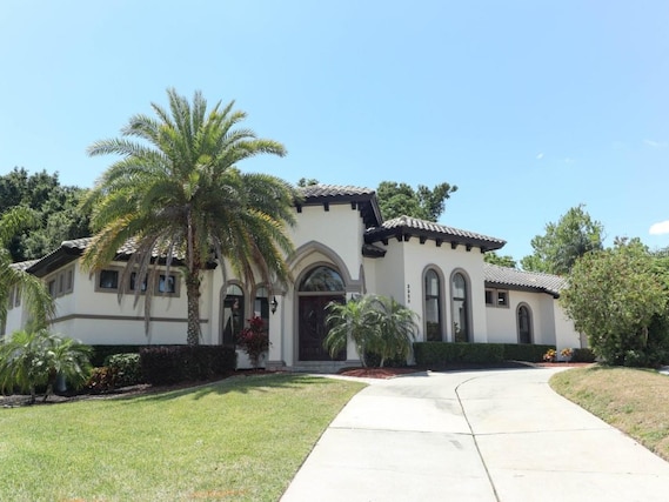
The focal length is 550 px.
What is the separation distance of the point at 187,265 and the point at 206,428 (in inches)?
331

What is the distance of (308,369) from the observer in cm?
1845

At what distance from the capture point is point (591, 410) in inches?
376

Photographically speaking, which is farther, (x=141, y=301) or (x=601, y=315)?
(x=141, y=301)

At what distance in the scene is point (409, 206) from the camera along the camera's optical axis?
47252 mm

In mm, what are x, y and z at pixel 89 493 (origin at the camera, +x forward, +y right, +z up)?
(5429, -2439, -2415)

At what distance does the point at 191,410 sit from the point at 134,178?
25.6 feet

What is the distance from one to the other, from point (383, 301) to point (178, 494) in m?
12.7

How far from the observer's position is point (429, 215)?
169ft

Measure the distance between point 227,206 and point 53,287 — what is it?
384 inches

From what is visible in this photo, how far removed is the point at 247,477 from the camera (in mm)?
5798

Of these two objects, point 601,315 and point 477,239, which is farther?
point 477,239

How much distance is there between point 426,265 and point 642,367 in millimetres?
8167

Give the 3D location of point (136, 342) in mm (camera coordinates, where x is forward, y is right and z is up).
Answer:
(18824, -6815, -3163)

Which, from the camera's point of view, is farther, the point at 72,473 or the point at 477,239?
the point at 477,239

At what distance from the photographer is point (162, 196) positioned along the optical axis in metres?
15.2

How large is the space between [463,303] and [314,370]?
7.13 m

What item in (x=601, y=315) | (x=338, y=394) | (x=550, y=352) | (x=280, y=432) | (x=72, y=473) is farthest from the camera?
(x=550, y=352)

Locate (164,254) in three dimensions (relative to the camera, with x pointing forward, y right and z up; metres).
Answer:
(18.60, -5.81, -0.12)

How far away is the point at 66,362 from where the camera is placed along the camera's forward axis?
1394 cm

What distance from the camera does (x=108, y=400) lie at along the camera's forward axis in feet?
44.4

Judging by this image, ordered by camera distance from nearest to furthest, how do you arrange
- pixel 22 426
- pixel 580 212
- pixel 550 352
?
pixel 22 426 → pixel 550 352 → pixel 580 212

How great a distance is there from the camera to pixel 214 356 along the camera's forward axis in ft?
53.2
